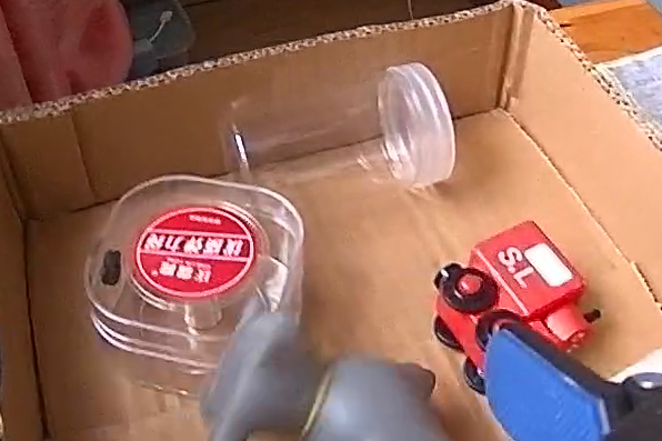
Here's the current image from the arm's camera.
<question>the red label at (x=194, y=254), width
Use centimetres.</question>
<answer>4.4 cm</answer>
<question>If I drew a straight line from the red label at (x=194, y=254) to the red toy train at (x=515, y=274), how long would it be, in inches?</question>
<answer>4.5 in</answer>
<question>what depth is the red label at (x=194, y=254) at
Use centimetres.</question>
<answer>29.0 cm</answer>
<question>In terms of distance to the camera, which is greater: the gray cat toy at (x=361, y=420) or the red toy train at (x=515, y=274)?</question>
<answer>The red toy train</answer>
